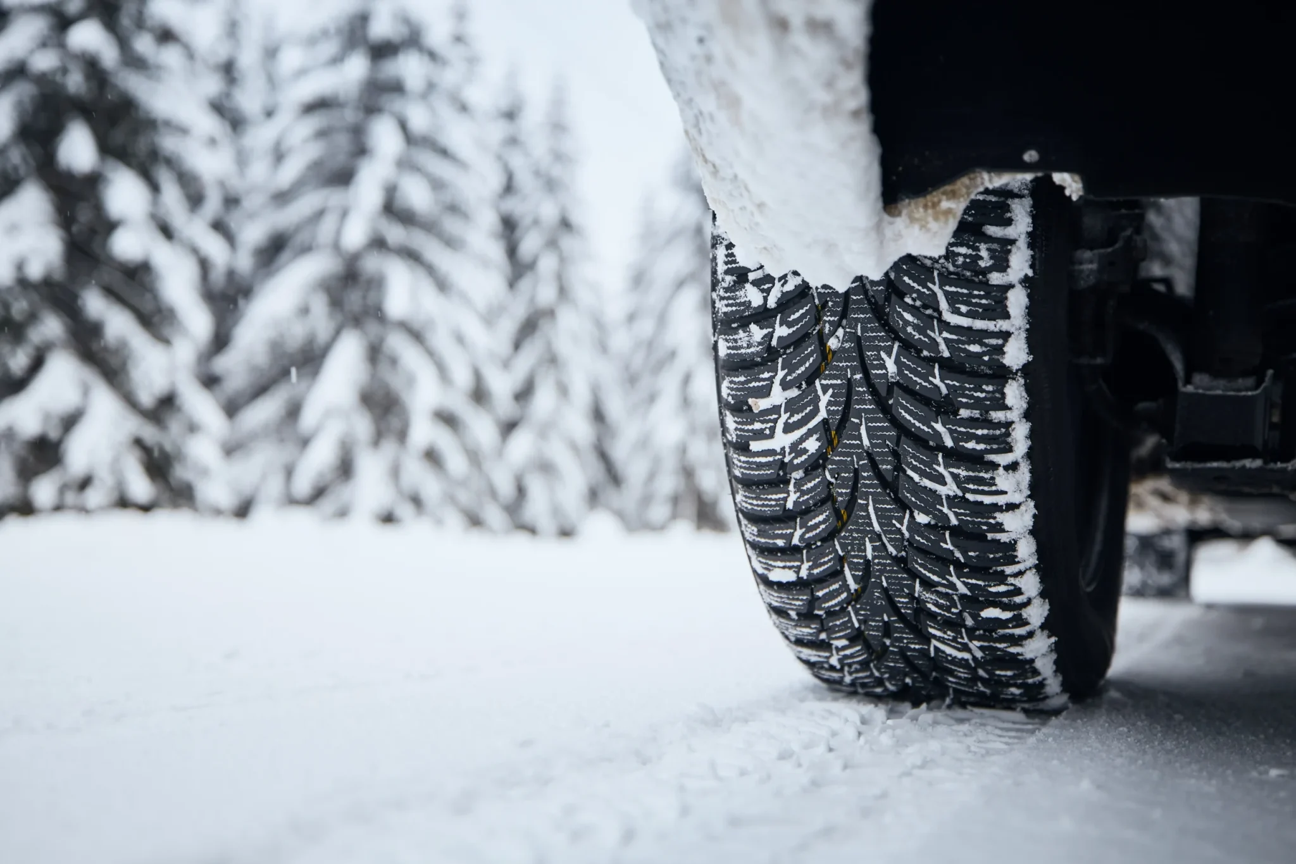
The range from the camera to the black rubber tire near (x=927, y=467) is 78.0 cm.
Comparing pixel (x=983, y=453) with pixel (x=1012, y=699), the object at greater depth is pixel (x=1012, y=699).
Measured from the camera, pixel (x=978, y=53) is 67.9 cm away.
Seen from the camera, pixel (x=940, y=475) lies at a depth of 77.8 cm.
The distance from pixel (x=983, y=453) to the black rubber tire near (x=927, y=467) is 3.9 cm.
